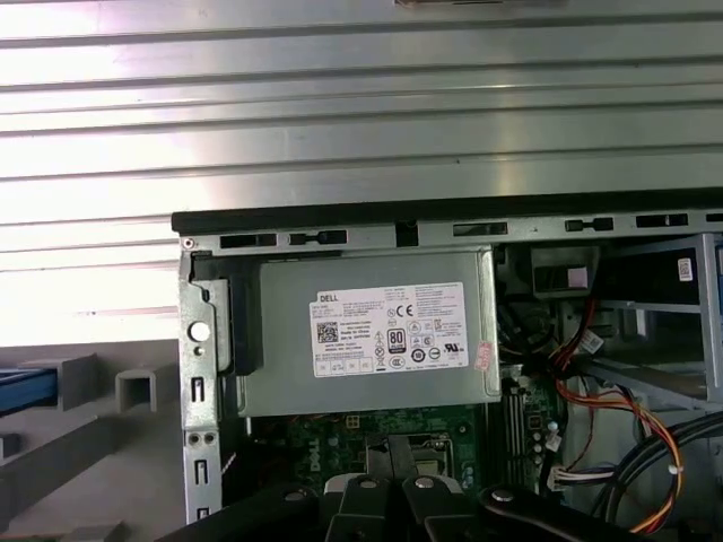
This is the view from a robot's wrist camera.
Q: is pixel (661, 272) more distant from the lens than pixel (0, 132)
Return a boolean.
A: false
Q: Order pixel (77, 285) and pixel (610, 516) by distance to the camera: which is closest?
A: pixel (610, 516)
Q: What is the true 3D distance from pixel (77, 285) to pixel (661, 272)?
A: roughly 0.433 meters
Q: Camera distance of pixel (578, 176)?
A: roughly 0.389 meters
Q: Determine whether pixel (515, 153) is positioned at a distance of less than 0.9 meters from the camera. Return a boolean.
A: true
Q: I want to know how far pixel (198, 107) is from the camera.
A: roughly 0.383 meters
